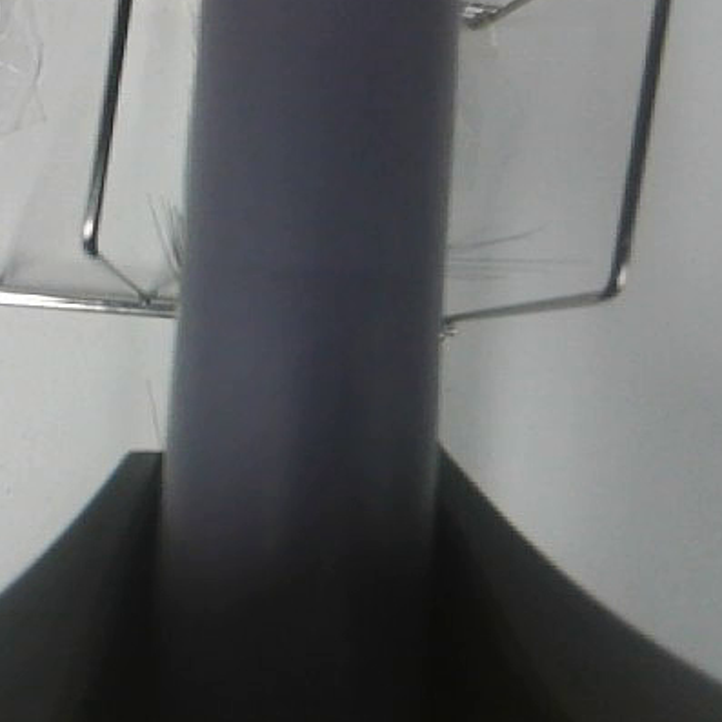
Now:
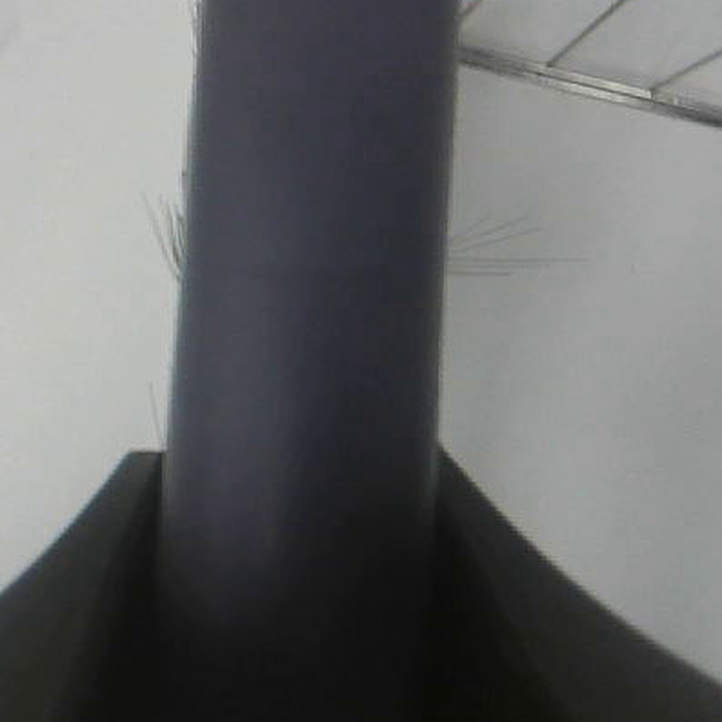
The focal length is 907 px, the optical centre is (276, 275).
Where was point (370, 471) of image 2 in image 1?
moved
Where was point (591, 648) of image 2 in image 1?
on the gripper
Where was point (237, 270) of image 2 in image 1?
moved
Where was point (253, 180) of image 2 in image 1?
moved
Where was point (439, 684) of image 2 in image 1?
on the gripper
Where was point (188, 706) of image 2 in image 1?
on the gripper
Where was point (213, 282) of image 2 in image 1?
moved
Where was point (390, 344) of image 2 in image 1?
moved
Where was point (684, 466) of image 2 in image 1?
out of view
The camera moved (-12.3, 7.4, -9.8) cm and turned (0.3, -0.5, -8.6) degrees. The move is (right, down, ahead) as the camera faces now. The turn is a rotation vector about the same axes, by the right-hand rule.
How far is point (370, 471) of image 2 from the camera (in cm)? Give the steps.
Match in image 1: it moved, so can't triangulate
Estimated depth ≈ 9.1 cm
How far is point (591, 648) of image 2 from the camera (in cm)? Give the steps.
Match in image 1: it moves with the camera, so can't triangulate
Estimated depth ≈ 7.3 cm
